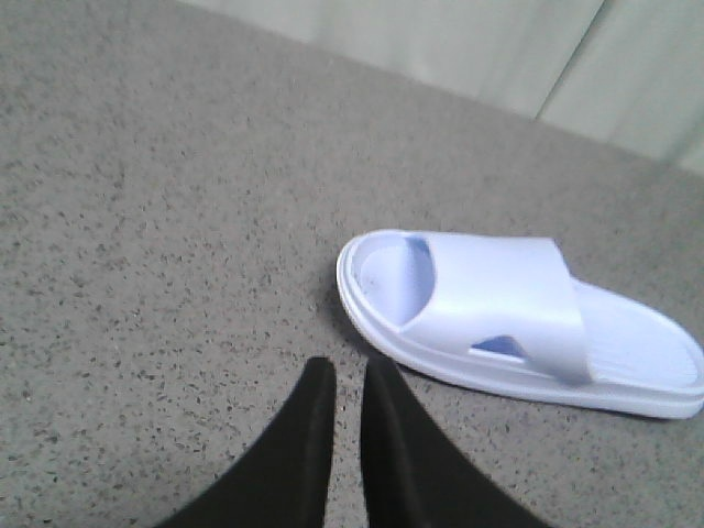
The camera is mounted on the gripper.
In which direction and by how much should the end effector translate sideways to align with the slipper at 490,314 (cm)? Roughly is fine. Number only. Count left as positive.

-7

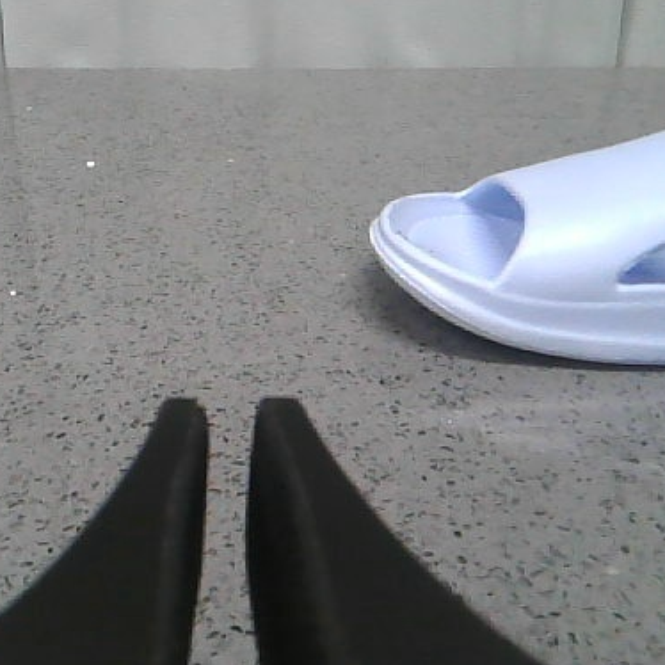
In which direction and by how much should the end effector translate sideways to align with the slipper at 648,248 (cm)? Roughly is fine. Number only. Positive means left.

-13

